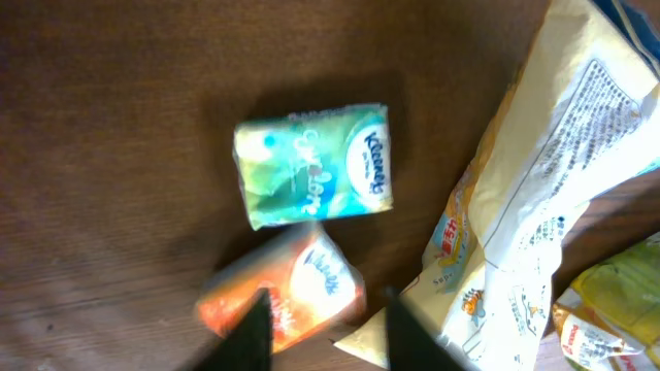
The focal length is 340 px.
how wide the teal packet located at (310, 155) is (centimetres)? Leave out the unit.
7.3

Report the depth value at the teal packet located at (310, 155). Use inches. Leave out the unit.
6.3

